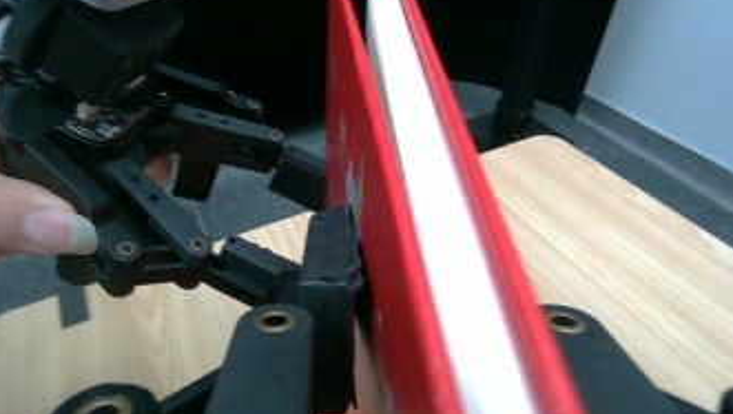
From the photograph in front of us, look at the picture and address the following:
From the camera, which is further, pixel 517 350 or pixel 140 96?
pixel 140 96

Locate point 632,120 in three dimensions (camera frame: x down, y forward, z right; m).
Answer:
(-0.285, 1.613, 0.877)

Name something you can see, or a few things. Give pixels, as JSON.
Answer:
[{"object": "book", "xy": [404, 224]}]

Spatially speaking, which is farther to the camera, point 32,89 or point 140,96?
point 140,96

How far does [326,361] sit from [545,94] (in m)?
1.627

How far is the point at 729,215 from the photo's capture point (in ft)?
4.431

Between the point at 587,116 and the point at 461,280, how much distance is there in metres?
1.885

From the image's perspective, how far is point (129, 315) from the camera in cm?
37.6

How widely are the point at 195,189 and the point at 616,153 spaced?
1.637m

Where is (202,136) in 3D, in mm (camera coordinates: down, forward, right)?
(-30, 203, -70)

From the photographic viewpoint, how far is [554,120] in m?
1.746

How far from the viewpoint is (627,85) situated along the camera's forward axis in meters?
1.590

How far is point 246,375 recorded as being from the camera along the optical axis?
6.0 centimetres

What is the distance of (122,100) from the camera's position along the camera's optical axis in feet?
0.588

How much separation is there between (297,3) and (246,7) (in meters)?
0.144

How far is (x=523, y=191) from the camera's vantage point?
1.618 feet

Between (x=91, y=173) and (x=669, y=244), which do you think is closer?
(x=91, y=173)

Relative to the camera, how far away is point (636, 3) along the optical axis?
1.475 m
